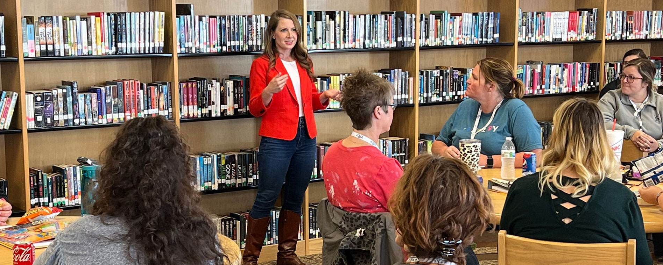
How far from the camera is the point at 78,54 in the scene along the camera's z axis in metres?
3.74

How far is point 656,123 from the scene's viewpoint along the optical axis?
464 cm

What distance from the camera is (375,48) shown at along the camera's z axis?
4.61m

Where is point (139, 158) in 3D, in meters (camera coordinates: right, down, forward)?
(-0.46, 0.06, 1.67)

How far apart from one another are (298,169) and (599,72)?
9.43 ft

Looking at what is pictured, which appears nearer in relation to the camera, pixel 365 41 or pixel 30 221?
pixel 30 221

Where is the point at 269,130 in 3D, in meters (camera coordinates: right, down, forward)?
(-0.35, -0.01, 3.97)

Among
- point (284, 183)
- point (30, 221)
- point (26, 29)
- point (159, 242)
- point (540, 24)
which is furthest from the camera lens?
point (540, 24)

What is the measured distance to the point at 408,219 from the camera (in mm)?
1626

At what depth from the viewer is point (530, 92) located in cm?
536

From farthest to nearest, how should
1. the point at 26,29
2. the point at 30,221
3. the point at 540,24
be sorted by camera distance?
the point at 540,24, the point at 26,29, the point at 30,221

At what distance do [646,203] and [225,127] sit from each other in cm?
256

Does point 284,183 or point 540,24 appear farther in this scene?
point 540,24

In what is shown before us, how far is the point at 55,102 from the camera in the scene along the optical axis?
3706 millimetres

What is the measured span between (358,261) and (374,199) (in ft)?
0.74

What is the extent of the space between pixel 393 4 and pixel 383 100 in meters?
2.31

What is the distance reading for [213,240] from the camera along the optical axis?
5.80 feet

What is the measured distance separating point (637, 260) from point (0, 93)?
9.91 feet

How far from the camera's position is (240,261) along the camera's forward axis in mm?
2126

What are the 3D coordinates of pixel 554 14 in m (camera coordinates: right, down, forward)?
(1.70, -0.89, 5.36)

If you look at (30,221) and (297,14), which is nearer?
(30,221)

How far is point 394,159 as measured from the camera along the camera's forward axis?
102 inches

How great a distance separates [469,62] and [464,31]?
420mm
